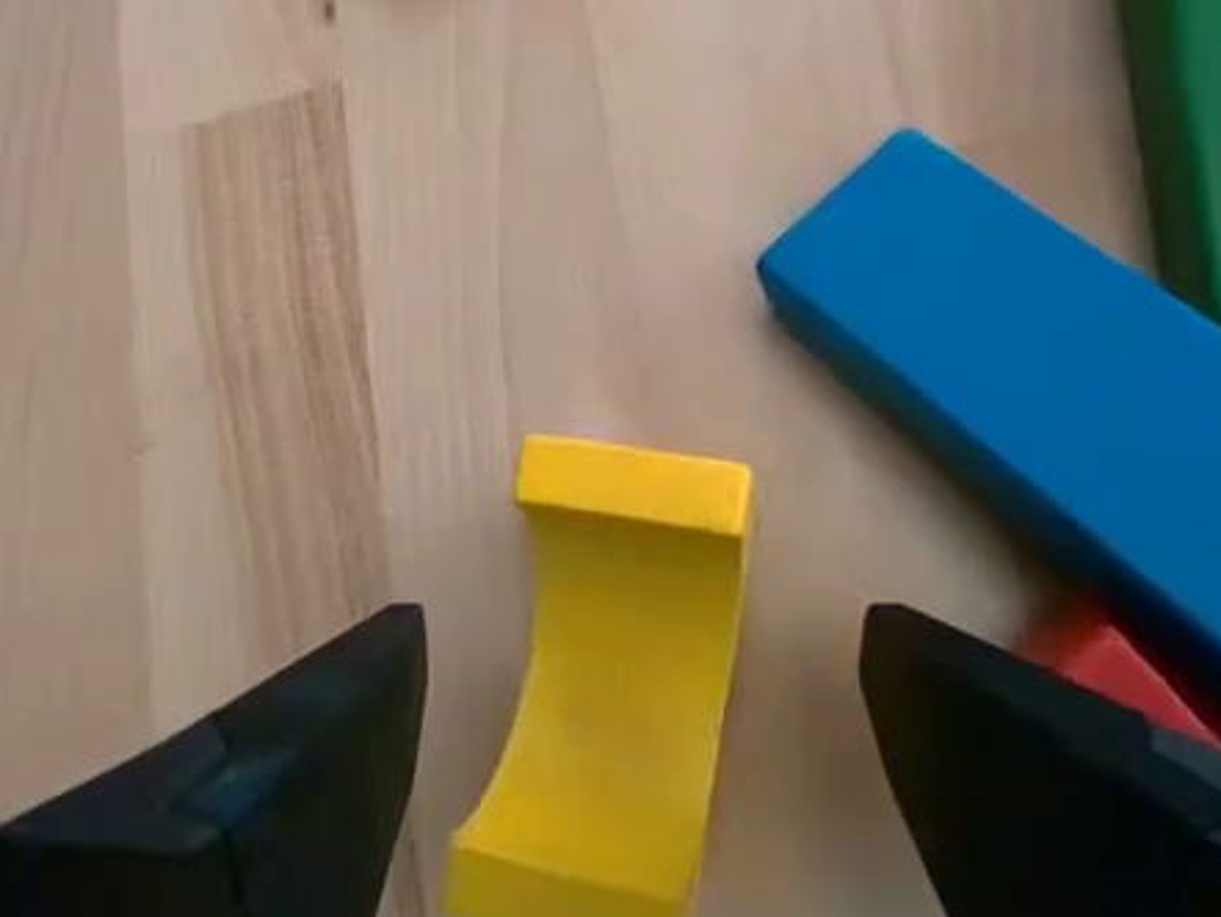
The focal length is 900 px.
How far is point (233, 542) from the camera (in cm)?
15.7
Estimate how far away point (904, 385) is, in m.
0.117
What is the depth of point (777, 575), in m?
0.135
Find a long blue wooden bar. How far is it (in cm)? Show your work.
Location: (1081, 429)
Edges: (1058, 565), (1214, 324)
Apparent span = √((1214 − 1058)² + (565 − 324)²) = 287 px
Real span ≈ 3.3 cm
Distance from the camera = focal length × real span ÷ apparent span = 900 × 3.3 ÷ 287 = 10.3 cm
